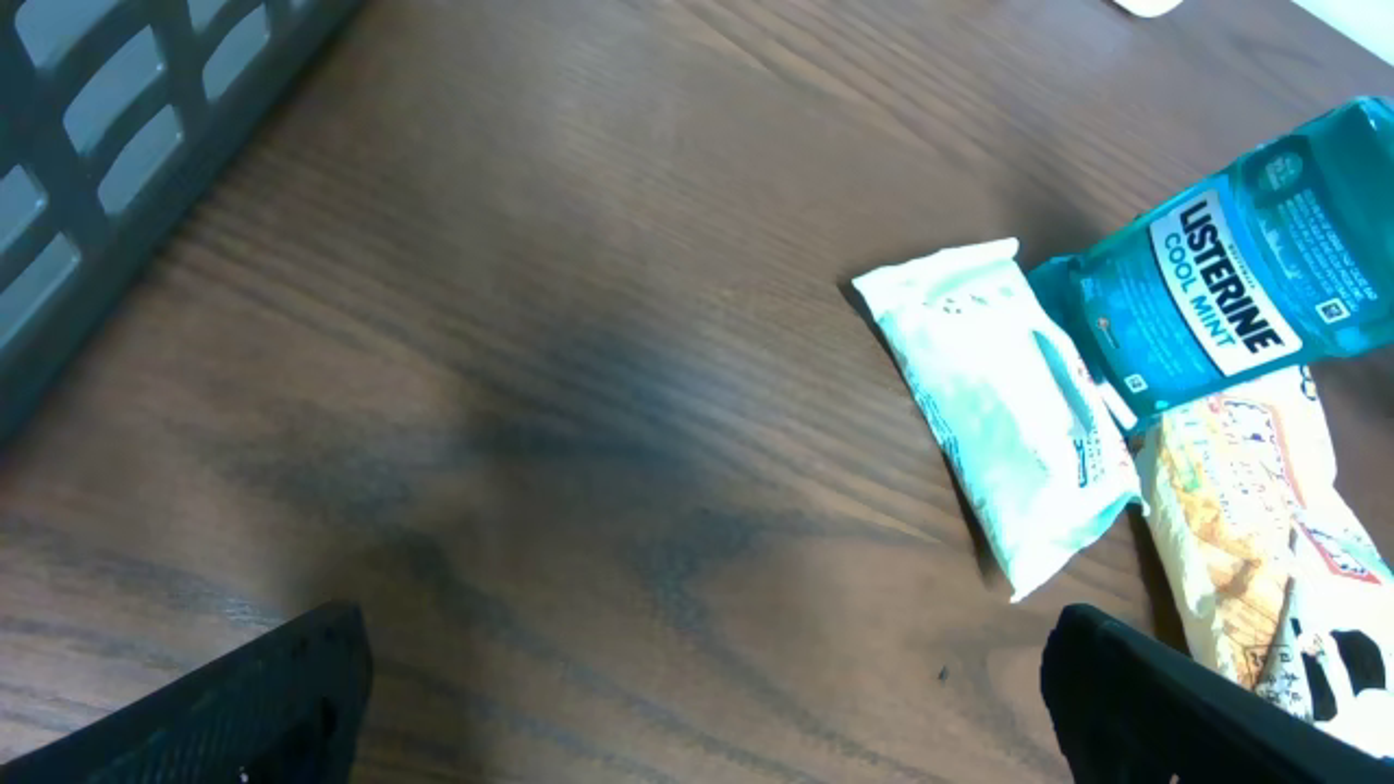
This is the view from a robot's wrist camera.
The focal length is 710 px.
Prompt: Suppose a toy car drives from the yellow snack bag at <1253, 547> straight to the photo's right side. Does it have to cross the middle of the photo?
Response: No

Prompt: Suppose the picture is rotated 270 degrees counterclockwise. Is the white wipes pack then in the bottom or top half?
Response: Bottom

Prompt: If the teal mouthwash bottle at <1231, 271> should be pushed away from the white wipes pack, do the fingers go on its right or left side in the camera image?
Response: Left

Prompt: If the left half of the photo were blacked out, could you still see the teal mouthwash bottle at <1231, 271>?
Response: Yes

